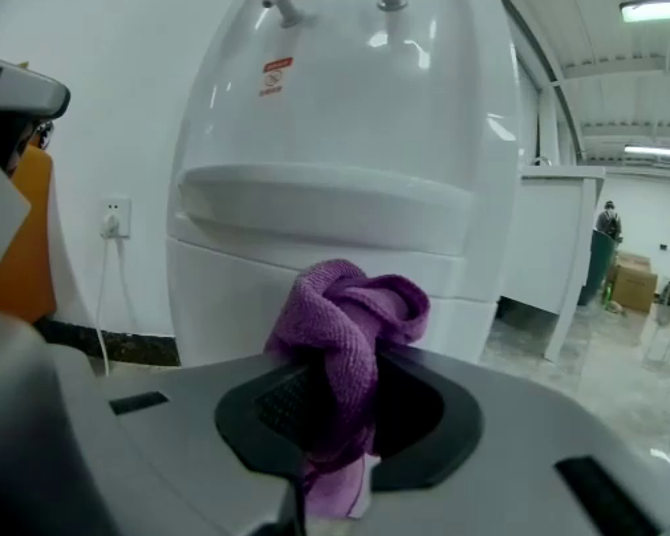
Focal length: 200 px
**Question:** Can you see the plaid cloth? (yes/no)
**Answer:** no

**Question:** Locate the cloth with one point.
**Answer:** column 345, row 319

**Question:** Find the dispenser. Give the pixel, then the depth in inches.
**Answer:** column 331, row 106, 5.2 inches

